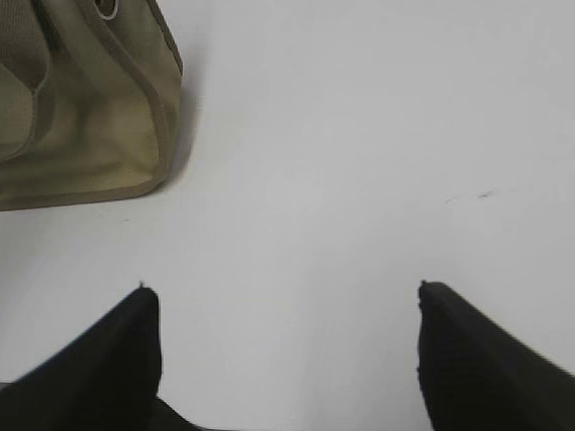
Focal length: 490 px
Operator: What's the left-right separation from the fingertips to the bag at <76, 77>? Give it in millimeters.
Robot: 151 mm to the left
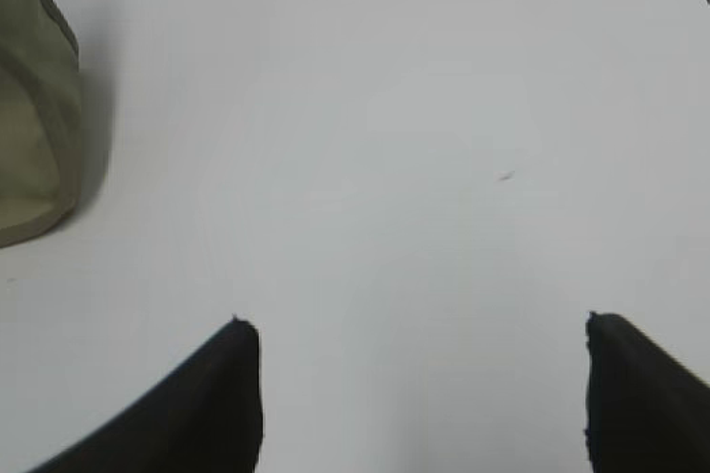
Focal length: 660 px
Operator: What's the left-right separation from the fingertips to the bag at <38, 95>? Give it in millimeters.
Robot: 205 mm to the left
